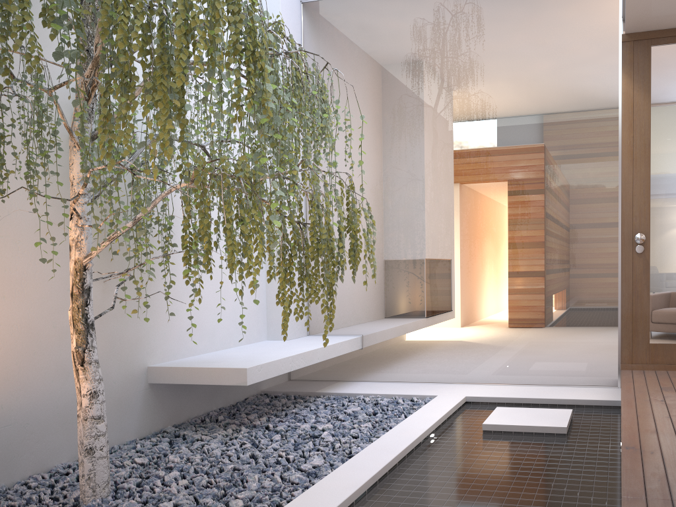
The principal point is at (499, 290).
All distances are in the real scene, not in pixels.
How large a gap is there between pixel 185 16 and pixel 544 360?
3.28 meters

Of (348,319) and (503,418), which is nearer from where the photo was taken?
(503,418)

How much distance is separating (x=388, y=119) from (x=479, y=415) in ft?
8.14

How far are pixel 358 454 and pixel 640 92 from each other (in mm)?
3091

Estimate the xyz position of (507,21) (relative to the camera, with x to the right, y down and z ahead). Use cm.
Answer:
(6, -205, 423)

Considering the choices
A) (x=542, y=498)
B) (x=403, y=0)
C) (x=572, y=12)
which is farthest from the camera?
(x=403, y=0)

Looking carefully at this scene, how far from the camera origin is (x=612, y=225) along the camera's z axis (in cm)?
412

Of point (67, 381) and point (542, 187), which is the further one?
point (542, 187)

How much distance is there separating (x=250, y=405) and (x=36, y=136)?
2.55m

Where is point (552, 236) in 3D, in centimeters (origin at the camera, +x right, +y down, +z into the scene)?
(43, -41, 423)

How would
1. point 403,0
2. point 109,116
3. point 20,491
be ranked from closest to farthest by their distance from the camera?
point 109,116 → point 20,491 → point 403,0

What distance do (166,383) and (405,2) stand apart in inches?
129

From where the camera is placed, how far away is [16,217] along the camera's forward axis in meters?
2.61

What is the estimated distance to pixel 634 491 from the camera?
1.93 meters

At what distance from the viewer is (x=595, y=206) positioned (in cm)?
414

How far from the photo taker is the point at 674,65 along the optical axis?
13.1 feet

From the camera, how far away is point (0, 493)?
2474 millimetres

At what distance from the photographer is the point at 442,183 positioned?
4.40 meters

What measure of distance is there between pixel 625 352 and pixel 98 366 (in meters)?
3.21

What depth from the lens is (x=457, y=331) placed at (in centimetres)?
442

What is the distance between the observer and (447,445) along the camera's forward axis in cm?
306

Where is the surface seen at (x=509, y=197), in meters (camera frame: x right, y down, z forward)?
(0.11, -0.72, 4.29)

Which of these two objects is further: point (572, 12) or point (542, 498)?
point (572, 12)
